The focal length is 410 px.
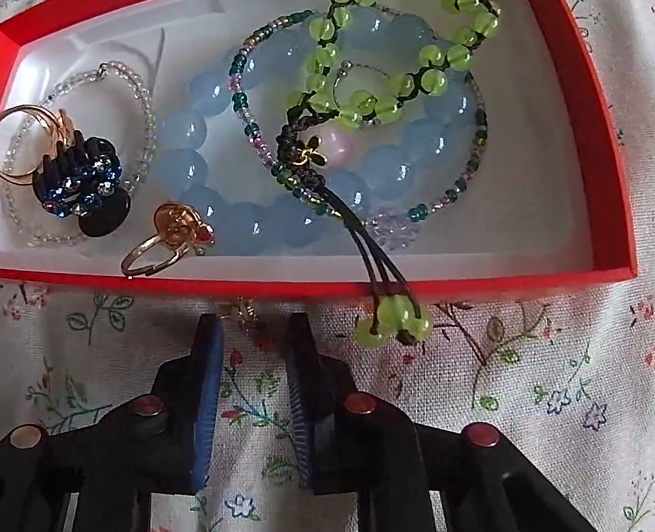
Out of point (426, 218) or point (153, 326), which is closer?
point (426, 218)

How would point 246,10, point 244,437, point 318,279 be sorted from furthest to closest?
point 244,437
point 246,10
point 318,279

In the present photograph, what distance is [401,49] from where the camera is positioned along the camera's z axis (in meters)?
0.08

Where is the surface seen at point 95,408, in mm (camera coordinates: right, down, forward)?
(-80, 54, 123)

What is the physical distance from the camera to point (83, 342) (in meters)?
0.13

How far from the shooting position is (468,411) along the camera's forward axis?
0.362 ft

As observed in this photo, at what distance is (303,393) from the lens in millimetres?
86

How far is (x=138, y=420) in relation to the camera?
0.235ft

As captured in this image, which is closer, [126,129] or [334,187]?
[334,187]

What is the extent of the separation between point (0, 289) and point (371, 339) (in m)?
0.15

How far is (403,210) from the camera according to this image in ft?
0.27

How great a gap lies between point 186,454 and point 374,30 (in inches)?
3.98

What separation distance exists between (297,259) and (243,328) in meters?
0.06

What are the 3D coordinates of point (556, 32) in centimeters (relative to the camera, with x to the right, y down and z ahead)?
(5.7, -5.2, 7.4)

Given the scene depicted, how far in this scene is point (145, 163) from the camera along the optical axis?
9.8cm

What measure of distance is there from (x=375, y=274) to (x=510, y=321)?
71 millimetres

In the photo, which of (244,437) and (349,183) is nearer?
(349,183)

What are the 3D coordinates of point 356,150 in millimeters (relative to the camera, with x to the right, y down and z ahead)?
(7, -24, 84)

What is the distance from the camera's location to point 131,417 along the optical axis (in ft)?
0.24

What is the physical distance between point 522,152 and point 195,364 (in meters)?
0.09

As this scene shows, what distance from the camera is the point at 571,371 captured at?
11.0cm

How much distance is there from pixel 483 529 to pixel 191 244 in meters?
0.08

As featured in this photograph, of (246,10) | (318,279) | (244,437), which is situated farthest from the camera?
(244,437)
